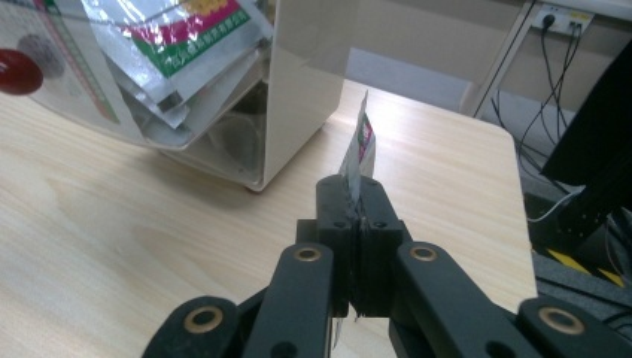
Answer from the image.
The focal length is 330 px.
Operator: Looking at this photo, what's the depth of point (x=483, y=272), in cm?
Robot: 23.5cm
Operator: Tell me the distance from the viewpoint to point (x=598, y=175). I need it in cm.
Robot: 108.7cm
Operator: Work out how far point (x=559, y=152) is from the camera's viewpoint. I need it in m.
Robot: 1.159m
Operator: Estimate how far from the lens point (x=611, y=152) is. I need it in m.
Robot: 1.056m
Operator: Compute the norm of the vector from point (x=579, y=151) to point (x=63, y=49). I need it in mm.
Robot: 1419mm
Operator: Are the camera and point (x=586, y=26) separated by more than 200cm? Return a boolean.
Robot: False
